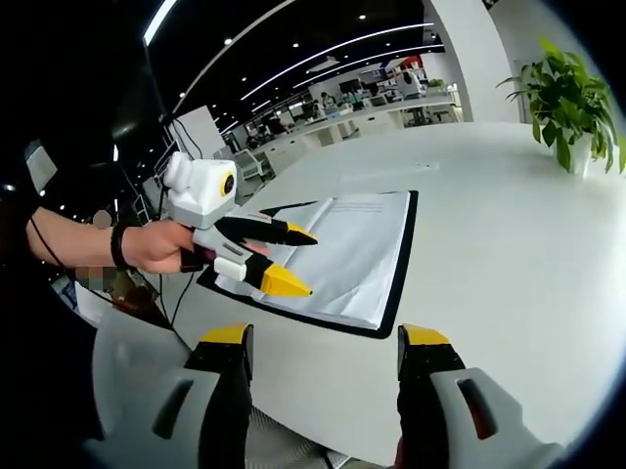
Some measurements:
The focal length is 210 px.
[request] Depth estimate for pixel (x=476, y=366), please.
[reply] The camera is 12.4 cm from pixel (x=476, y=366).
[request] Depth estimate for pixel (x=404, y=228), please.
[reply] The camera is 32.0 cm from pixel (x=404, y=228).
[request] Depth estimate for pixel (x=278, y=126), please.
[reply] The camera is 464.9 cm from pixel (x=278, y=126).
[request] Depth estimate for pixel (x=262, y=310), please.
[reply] The camera is 30.2 cm from pixel (x=262, y=310).
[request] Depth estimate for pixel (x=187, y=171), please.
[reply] The camera is 16.2 cm from pixel (x=187, y=171).
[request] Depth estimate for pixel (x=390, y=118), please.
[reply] The camera is 198.7 cm from pixel (x=390, y=118).
